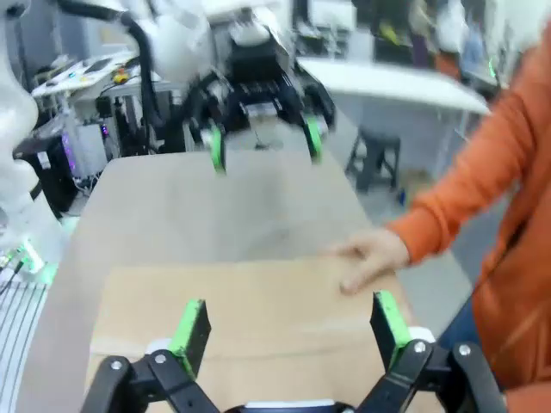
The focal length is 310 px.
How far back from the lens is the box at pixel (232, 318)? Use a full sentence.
The distance from the camera to the box at pixel (232, 318) is 30.2 centimetres.
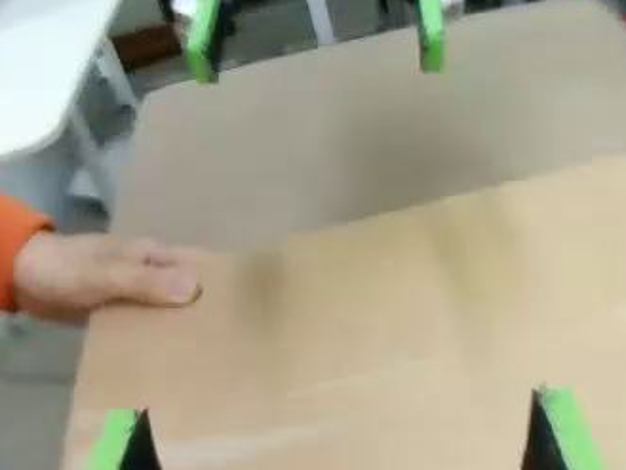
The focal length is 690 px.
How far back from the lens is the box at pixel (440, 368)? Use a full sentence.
The distance from the camera to the box at pixel (440, 368) is 31.8 centimetres.
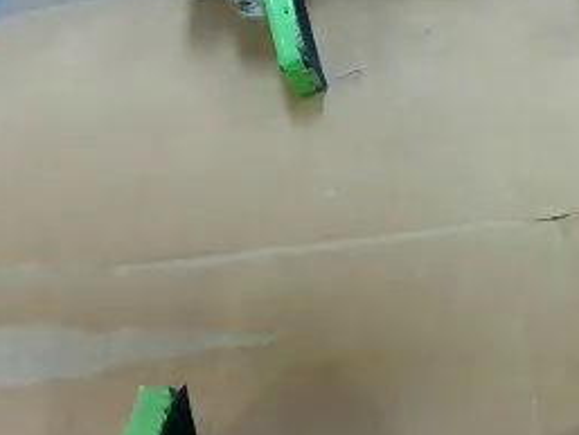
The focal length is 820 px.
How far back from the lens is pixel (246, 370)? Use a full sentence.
The distance from the camera to pixel (246, 370) is 17.6 centimetres.
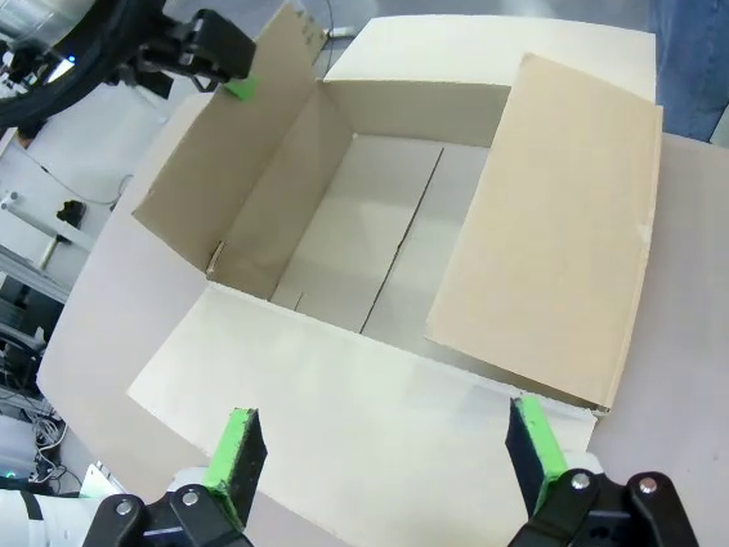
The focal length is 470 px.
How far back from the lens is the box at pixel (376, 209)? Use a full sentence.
The distance from the camera to the box at pixel (376, 209) is 49.4 centimetres.
